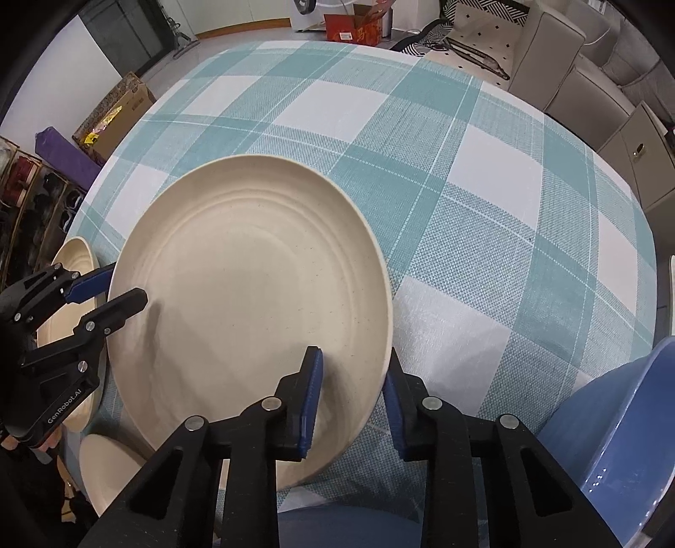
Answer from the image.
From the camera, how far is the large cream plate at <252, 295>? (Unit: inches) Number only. 5.3
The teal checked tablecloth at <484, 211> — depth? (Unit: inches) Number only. 5.8
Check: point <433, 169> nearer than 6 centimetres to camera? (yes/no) no
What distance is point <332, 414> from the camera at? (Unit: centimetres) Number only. 11.3
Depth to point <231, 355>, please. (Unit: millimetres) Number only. 131
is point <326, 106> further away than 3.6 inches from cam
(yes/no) yes
